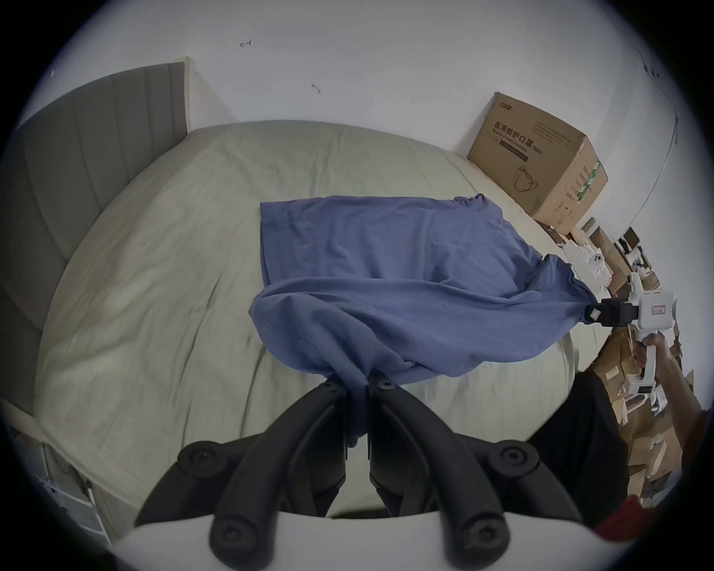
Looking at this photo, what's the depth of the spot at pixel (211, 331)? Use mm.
175
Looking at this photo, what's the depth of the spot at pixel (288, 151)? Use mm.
465
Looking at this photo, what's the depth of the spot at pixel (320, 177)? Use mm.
396
